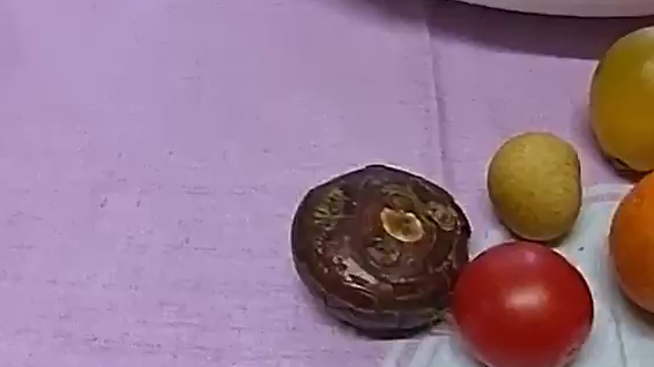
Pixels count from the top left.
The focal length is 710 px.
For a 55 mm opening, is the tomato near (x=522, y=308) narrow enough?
Yes

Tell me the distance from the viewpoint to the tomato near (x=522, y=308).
The camera sees the tomato near (x=522, y=308) at a depth of 14.9 cm.

